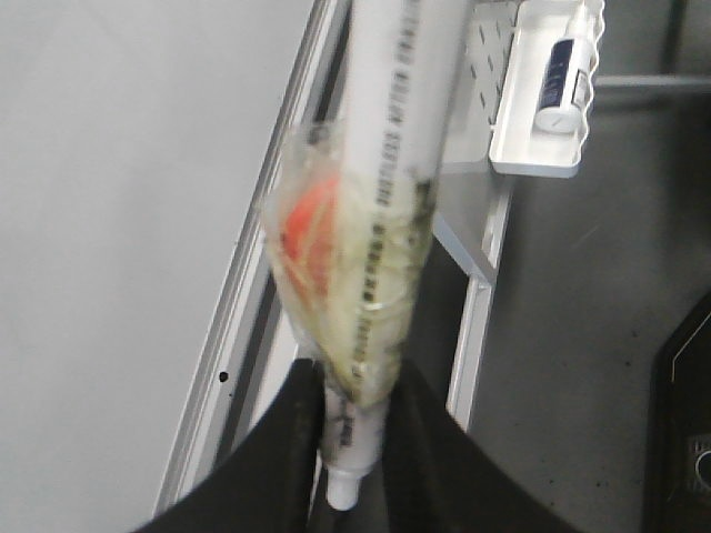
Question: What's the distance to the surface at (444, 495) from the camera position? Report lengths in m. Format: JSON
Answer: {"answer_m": 0.068}

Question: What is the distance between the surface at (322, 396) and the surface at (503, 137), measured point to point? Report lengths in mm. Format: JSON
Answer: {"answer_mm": 493}

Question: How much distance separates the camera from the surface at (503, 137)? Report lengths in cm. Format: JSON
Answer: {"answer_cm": 54.6}

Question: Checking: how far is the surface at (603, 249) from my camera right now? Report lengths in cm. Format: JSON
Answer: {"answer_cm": 91.1}

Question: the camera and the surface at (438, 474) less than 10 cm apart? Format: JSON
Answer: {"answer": true}

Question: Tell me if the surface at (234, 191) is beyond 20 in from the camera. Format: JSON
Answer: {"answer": false}

